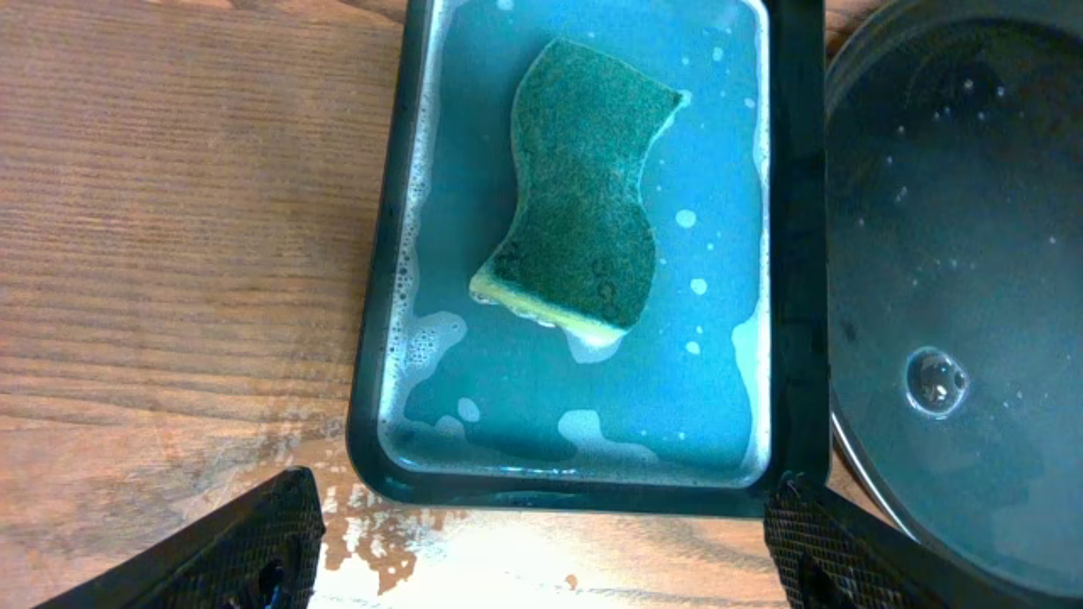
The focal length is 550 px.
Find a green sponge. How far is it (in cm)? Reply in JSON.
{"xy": [566, 271], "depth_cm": 21.4}
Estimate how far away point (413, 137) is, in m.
0.236
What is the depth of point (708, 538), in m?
0.243
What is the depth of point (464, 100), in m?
0.245
